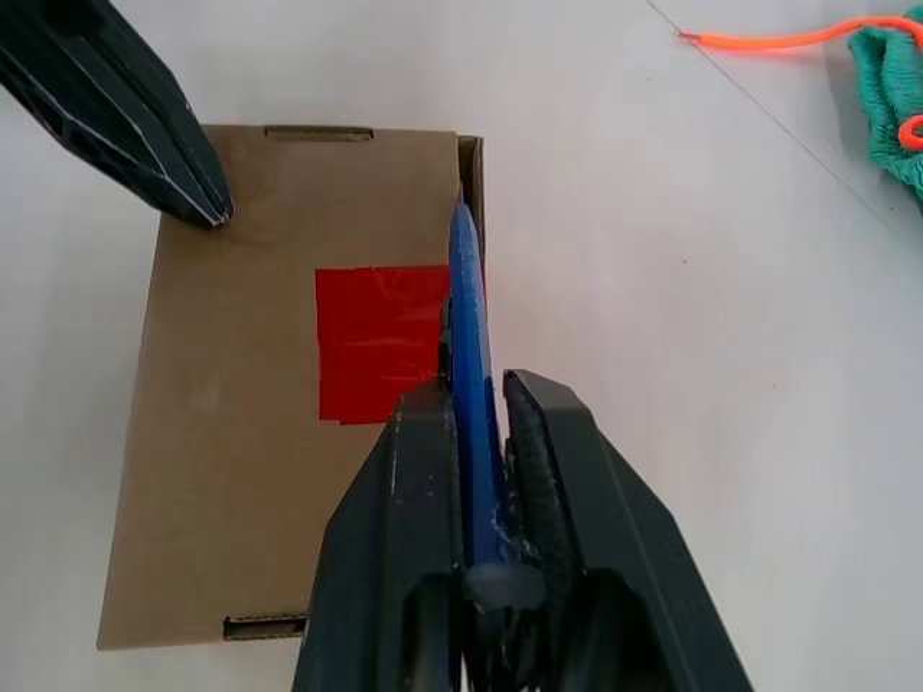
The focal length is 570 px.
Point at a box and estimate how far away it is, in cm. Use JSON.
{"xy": [235, 479], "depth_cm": 12.4}
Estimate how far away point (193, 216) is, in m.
0.14
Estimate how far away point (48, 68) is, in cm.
11.9
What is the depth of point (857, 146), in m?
0.27
